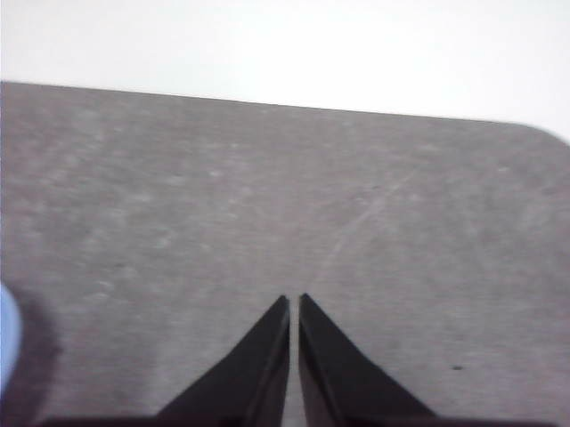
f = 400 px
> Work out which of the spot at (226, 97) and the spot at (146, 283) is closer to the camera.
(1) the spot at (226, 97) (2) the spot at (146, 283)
2
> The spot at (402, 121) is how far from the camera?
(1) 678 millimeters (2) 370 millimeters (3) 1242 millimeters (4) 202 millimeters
1
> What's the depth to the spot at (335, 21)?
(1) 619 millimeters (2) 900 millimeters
1
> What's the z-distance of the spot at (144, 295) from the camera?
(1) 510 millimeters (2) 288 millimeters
2
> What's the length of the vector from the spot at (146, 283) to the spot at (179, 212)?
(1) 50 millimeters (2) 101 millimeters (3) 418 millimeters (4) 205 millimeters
2
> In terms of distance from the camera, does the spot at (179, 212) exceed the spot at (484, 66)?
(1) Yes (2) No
2
